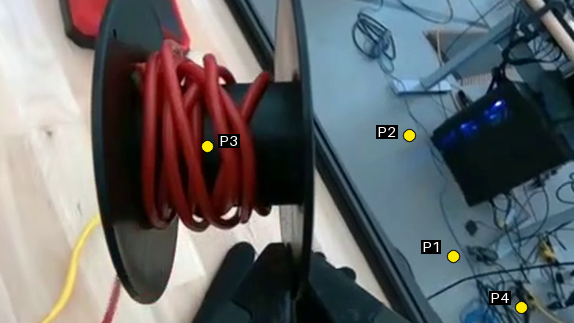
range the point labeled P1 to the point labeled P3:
2.16 m
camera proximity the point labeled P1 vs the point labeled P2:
the point labeled P1
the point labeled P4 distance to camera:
2.19 m
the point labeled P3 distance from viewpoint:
0.10 m
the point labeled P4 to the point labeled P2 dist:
1.00 m
